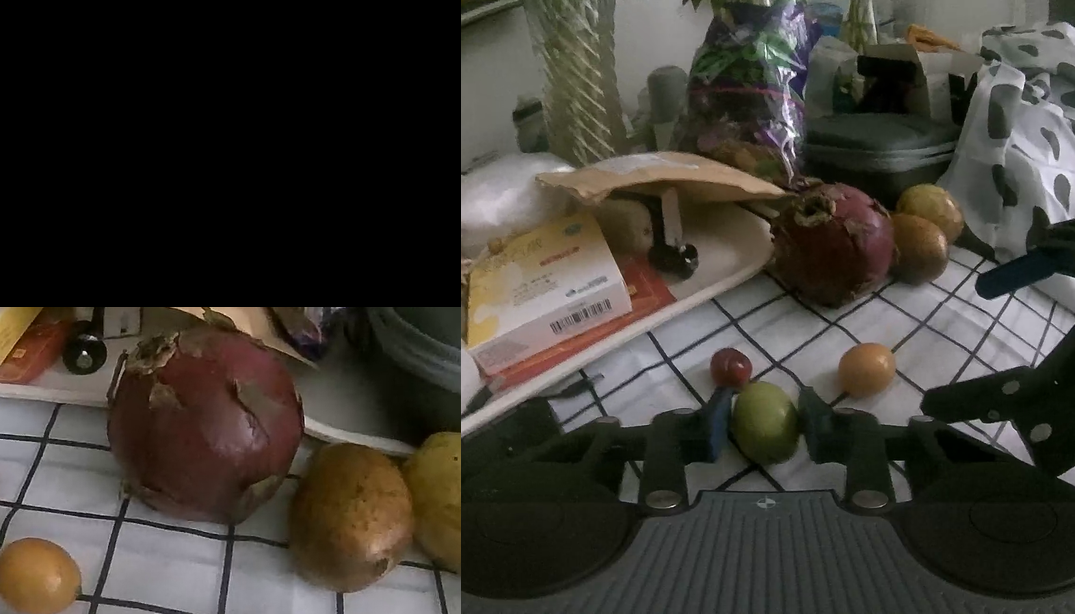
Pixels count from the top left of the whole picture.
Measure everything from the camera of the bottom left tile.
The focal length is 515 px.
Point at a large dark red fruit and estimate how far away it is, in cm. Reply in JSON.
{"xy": [205, 426], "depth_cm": 16.9}
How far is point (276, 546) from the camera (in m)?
0.204
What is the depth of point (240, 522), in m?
0.204
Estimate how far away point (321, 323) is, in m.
0.247
